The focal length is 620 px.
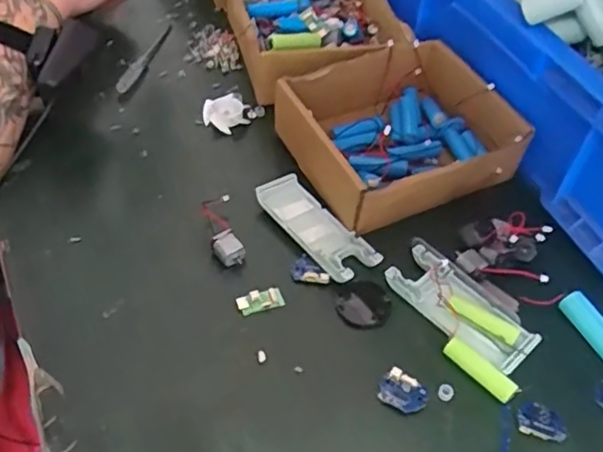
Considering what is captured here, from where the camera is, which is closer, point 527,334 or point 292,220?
point 527,334

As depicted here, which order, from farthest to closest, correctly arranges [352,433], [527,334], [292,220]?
[292,220] → [527,334] → [352,433]

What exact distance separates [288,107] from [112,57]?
202 mm

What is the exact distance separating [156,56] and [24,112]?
0.519 feet

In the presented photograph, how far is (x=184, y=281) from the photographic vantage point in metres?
0.440

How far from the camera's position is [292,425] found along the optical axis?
376 millimetres

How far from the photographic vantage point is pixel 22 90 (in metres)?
0.479

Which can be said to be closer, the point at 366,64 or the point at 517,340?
the point at 517,340

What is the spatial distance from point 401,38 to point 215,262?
26.2 cm

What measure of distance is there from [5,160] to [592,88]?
424mm

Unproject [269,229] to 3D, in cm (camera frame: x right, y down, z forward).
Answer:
(-2.4, 0.3, 47.3)

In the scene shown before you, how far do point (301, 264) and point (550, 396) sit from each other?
18.5 centimetres

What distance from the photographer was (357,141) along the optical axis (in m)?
0.520

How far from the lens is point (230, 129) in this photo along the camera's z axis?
0.541 m

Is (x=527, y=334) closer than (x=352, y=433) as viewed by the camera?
No

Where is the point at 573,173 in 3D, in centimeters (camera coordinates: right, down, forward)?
(20.2, -3.9, 46.2)

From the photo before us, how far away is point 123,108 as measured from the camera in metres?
0.559

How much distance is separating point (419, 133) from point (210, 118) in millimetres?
180

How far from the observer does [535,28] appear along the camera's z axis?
451 mm

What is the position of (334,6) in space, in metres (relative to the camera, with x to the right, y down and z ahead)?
(0.031, -0.211, 0.596)

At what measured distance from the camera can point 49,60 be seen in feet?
1.563

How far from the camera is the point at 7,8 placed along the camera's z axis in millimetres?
483

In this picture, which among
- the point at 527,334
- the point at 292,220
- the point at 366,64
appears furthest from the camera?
the point at 366,64
